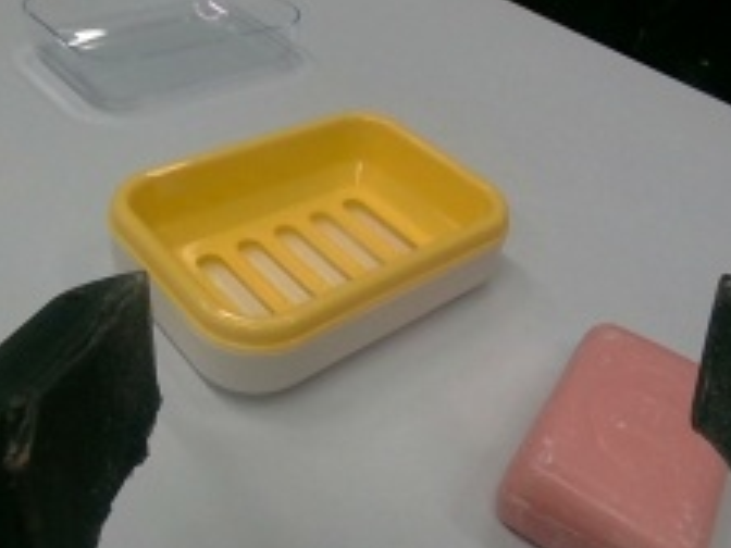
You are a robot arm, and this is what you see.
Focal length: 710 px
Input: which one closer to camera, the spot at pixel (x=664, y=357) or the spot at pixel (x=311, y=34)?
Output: The spot at pixel (x=664, y=357), by the look of it.
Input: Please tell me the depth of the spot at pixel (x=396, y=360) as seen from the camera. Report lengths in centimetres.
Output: 24.9 centimetres from the camera.
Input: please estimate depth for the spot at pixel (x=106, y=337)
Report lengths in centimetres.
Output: 7.5 centimetres.
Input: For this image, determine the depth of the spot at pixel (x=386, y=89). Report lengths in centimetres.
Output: 40.6 centimetres from the camera.
